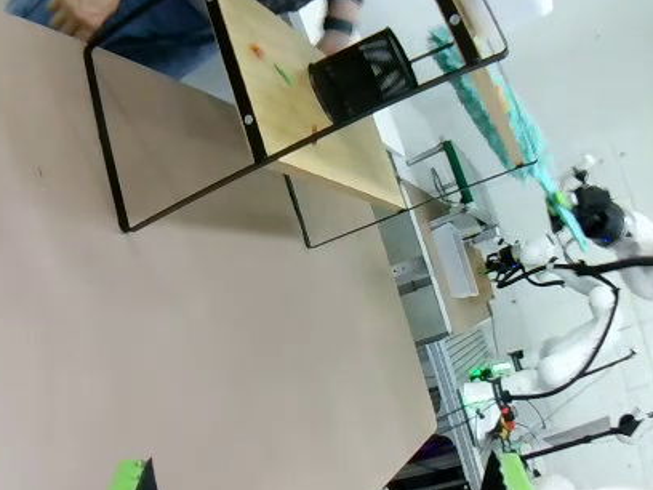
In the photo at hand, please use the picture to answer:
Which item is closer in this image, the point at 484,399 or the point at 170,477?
the point at 170,477

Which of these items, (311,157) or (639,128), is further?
(639,128)

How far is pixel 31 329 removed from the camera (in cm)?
38.7

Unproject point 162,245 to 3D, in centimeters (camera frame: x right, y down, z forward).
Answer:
(-16.9, -0.1, 58.2)

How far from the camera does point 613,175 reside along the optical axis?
360.7cm

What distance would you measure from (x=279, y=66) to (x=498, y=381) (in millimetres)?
2322

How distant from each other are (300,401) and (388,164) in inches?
14.05

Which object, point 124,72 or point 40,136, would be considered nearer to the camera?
point 40,136

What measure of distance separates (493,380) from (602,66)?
2.496 metres

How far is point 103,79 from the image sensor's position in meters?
0.579

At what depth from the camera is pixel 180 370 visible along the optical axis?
1.733 feet

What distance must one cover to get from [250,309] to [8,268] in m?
0.347

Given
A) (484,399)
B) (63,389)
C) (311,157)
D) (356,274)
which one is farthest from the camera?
(484,399)

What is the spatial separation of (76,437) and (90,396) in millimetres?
39

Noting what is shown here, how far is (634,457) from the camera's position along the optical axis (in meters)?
3.367

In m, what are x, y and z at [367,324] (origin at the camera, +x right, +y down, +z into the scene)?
(0.077, 0.147, 1.072)

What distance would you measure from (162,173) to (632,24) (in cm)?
399.8

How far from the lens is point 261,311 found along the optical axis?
2.350 feet

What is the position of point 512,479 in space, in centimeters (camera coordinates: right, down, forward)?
(4.3, 5.1, 11.8)

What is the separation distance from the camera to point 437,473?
2612mm

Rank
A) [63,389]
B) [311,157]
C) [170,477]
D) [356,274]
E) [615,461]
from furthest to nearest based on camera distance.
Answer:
[615,461] → [356,274] → [311,157] → [170,477] → [63,389]

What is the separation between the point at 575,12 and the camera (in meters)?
3.347

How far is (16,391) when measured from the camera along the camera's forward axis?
0.353m
